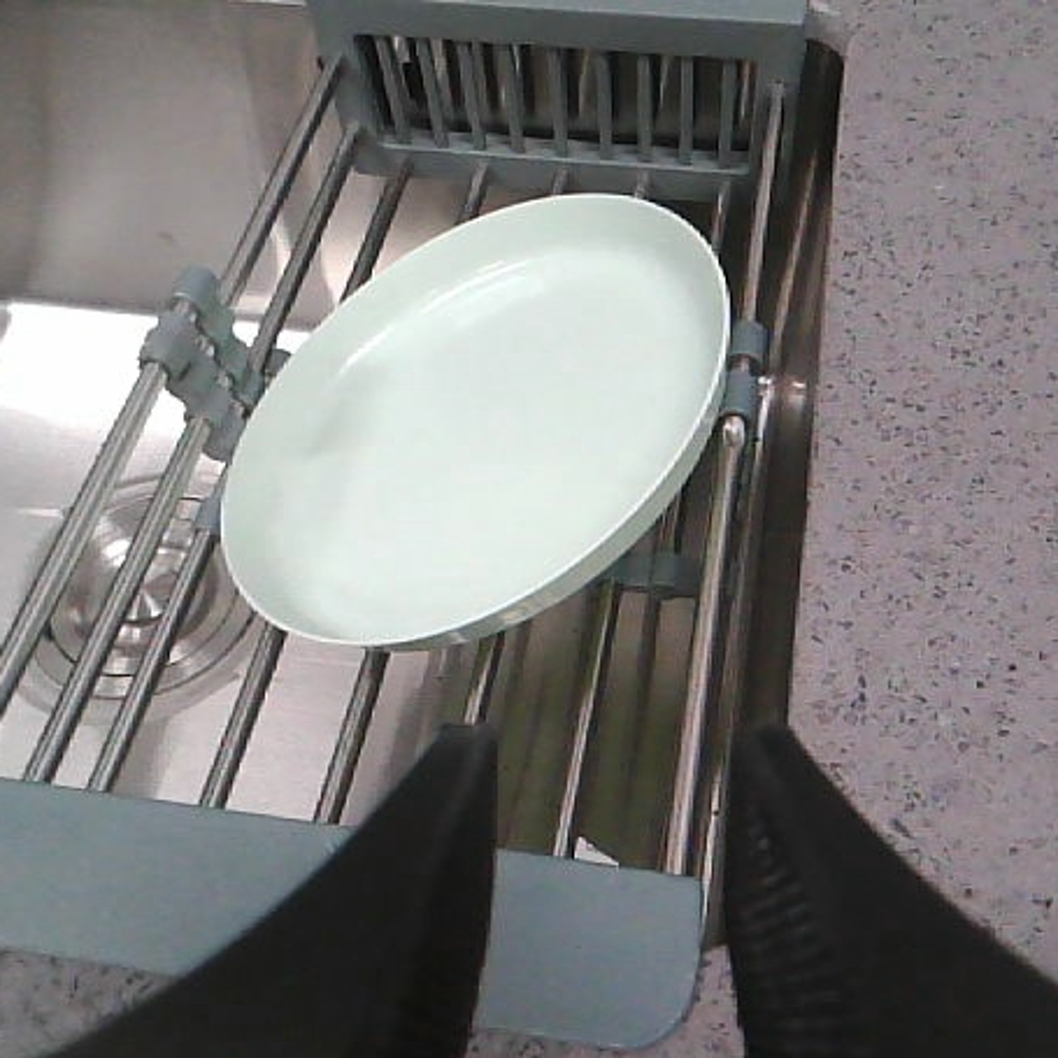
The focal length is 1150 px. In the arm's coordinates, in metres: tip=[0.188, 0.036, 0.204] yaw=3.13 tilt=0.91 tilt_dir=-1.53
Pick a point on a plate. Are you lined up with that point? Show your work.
Plate: at (482, 419)
Going straight down, the gripper lands at: (638, 991)
Error right in the picture ≈ -0.052 m
Error up in the picture ≈ 0.187 m
Picture right, in the arm's axes = (cos(yaw), sin(yaw)) = (cos(3.13), sin(3.13)) = (-1.000, 0.012)
Picture up, in the arm's axes = (-sin(yaw), cos(yaw)) = (-0.012, -1.000)
Move = error right · picture right + error up · picture up = -0.052 · (-1.000, 0.012) + 0.187 · (-0.012, -1.000) = (0.050, -0.188) m
New position = tip + move = (0.188, 0.036) + (0.050, -0.188) = (0.238, -0.152) m
Length of the move = √(0.050² + (-0.188)²) = 0.195 m
Lined up (within 0.02 m)? 0.195 ≥ 0.02, so no
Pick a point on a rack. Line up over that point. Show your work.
Rack: at (110, 873)
Going straight down, the gripper lands at: (638, 991)
Error right in the picture ≈ -0.113 m
Error up in the picture ≈ 0.025 m
Picture right, in the arm's axes = (cos(yaw), sin(yaw)) = (cos(3.13), sin(3.13)) = (-1.000, 0.012)
Picture up, in the arm's axes = (-sin(yaw), cos(yaw)) = (-0.012, -1.000)
Move = error right · picture right + error up · picture up = -0.113 · (-1.000, 0.012) + 0.025 · (-0.012, -1.000) = (0.113, -0.026) m
New position = tip + move = (0.188, 0.036) + (0.113, -0.026) = (0.301, 0.010) m
Length of the move = √(0.113² + (-0.026)²) = 0.116 m
Lined up before the move (within 0.02 m)? 0.116 ≥ 0.02, so no
